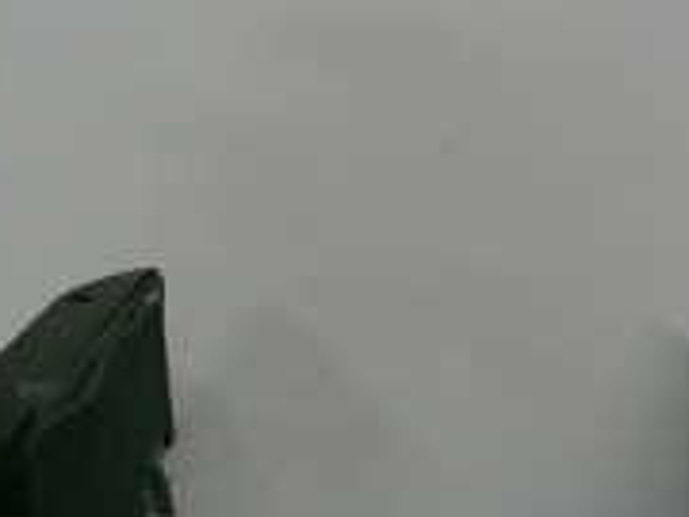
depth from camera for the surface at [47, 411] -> 6.7 centimetres
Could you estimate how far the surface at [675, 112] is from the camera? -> 13.9 centimetres
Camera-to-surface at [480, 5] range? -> 15.1 centimetres
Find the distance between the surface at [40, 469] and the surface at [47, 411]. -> 0.5 centimetres
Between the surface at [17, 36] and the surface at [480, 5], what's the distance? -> 8.2 centimetres
